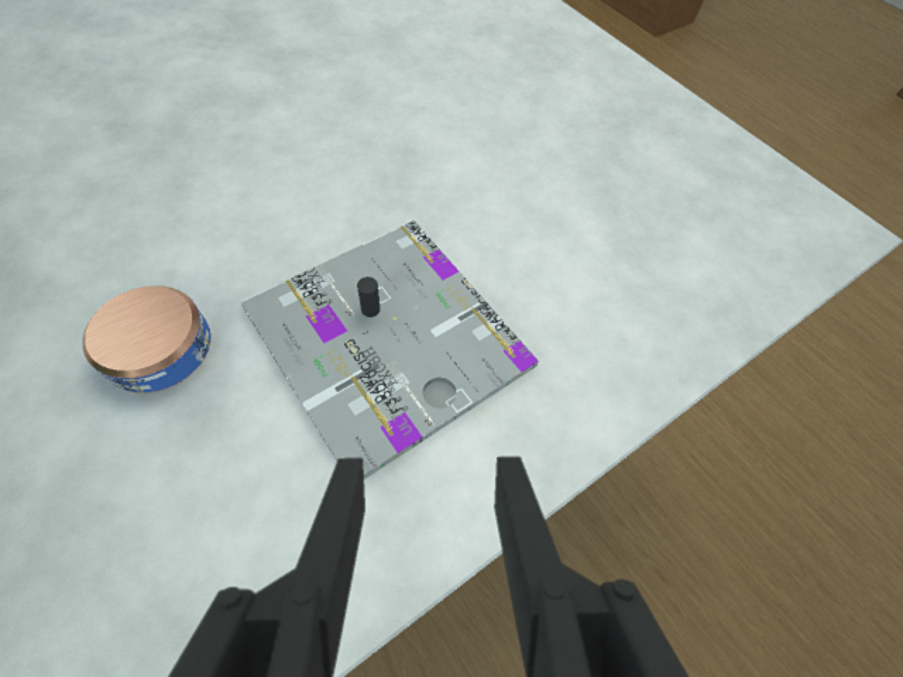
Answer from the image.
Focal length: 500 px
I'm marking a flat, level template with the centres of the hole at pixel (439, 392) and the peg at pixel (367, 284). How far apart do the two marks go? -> 100 mm
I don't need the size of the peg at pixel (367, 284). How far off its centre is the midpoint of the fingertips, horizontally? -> 211 mm
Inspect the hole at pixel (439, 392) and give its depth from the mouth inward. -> 8 mm
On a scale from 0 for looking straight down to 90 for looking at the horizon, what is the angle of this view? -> 31 degrees
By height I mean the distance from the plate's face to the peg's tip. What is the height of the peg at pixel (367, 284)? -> 35 mm
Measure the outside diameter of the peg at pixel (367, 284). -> 17 mm
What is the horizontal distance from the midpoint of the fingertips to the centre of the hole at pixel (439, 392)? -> 127 mm
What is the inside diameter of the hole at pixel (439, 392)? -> 27 mm
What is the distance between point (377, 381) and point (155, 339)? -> 172 mm
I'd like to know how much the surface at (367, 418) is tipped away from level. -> 0 degrees
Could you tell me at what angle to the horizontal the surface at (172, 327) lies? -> 0 degrees
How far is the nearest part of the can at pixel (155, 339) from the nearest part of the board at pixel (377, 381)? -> 31 mm
